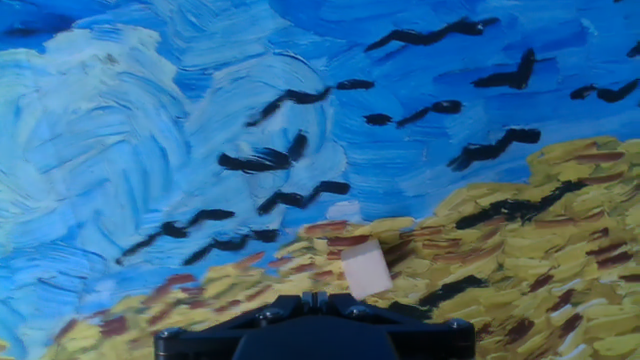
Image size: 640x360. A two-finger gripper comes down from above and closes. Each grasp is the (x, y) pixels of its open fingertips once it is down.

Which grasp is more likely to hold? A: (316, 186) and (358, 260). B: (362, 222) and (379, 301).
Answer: B

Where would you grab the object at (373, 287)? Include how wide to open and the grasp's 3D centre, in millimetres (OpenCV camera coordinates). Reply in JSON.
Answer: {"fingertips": [[332, 274], [398, 254]], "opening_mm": 52, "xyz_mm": [32, 67, 342]}

